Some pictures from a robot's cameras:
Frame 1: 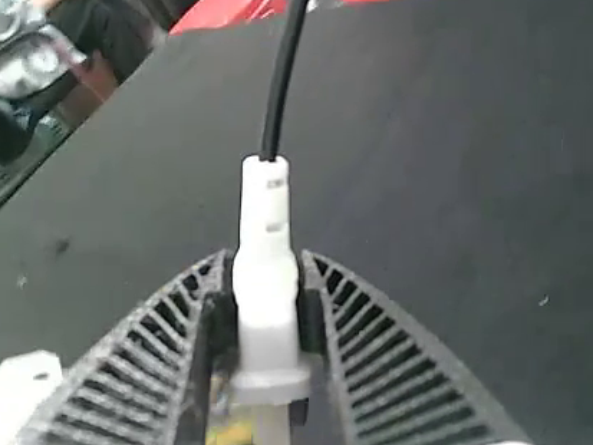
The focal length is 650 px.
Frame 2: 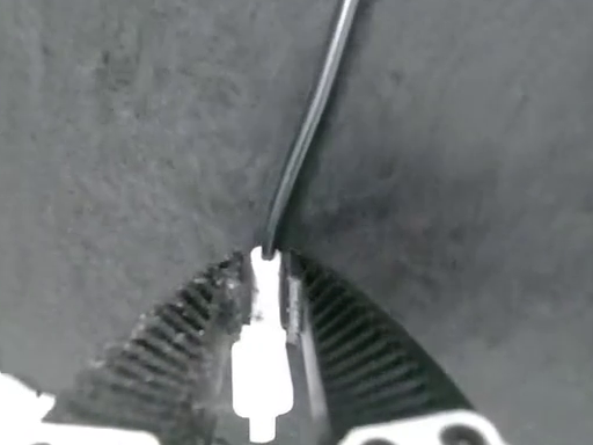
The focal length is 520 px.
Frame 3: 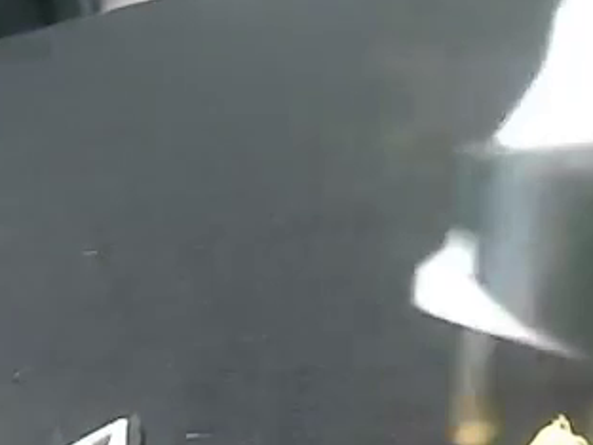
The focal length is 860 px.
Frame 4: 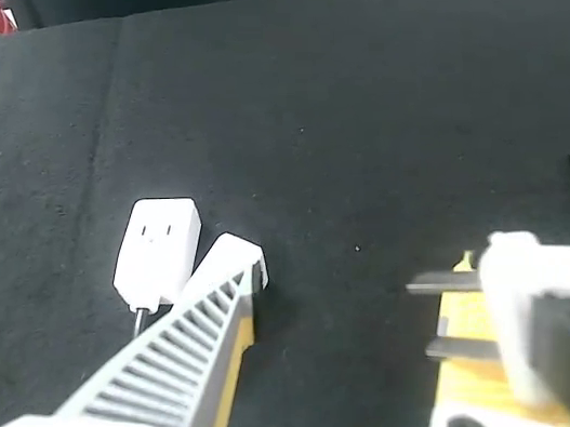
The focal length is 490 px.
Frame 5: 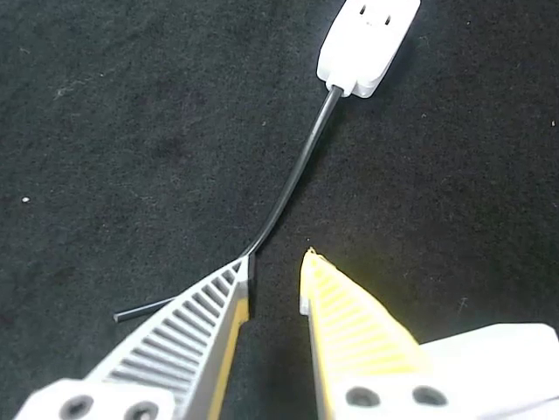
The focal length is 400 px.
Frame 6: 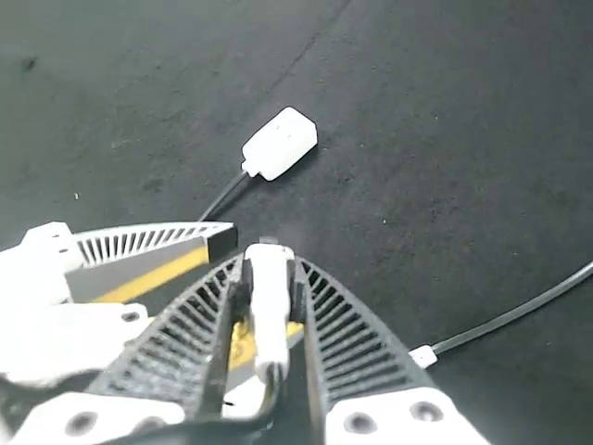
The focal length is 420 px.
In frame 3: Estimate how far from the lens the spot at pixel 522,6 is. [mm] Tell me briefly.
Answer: 405 mm from the camera.
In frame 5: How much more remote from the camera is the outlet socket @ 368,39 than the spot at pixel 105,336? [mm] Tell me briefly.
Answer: Roughly 23 mm.
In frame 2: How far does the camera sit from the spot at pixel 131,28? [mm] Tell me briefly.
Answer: Roughly 97 mm from the viewpoint.
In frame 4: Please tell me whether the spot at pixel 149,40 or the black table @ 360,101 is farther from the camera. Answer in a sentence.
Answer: The spot at pixel 149,40 is further.
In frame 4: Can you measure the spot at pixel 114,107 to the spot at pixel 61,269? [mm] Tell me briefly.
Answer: 131 mm
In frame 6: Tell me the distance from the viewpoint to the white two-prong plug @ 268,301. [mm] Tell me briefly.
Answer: Roughly 117 mm from the viewpoint.
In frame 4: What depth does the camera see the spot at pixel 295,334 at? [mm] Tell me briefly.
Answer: Looks like 220 mm.
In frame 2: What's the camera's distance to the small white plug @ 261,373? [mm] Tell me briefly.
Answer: About 126 mm from the camera.
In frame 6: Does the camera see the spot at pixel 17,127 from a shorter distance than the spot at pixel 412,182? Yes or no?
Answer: no
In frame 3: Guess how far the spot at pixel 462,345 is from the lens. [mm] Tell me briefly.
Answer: About 262 mm.
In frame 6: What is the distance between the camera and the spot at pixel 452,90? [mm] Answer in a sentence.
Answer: The depth is 298 mm.
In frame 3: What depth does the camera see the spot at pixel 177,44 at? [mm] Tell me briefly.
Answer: 395 mm.
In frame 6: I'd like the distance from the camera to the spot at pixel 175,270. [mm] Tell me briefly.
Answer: Somewhere near 174 mm.
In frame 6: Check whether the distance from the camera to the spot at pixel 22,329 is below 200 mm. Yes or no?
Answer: yes
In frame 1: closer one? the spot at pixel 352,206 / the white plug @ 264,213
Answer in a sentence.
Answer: The white plug @ 264,213 is nearer the lens.
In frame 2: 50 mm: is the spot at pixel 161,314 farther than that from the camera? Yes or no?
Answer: yes
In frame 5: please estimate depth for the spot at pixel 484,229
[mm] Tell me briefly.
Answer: About 165 mm.
